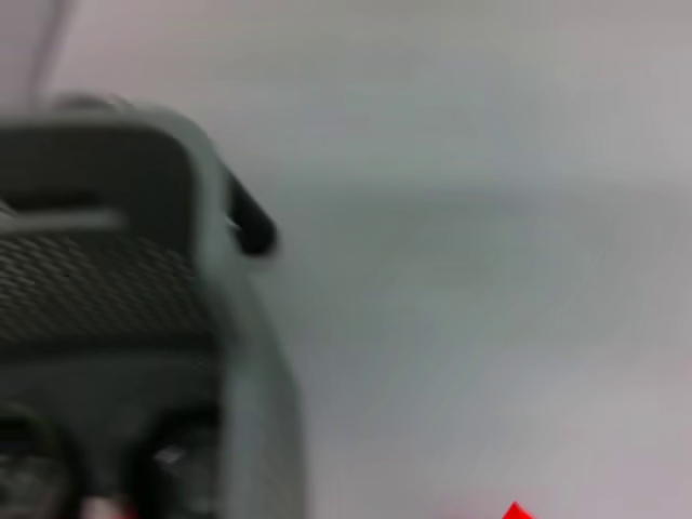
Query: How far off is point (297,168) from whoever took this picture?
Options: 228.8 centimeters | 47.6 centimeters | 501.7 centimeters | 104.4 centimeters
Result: 47.6 centimeters
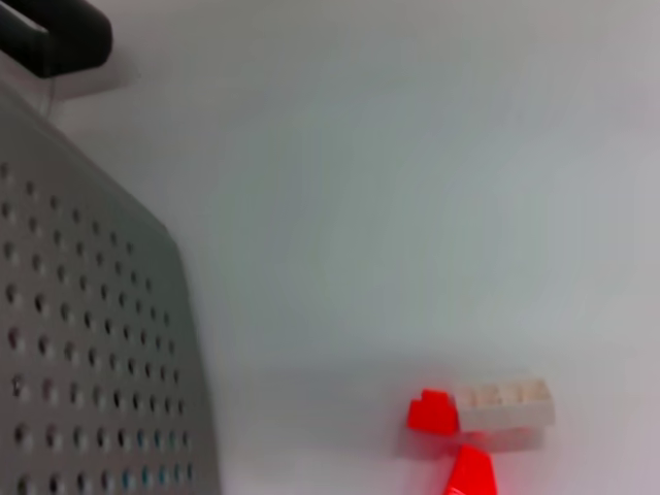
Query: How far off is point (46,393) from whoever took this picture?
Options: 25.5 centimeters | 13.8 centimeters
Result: 13.8 centimeters
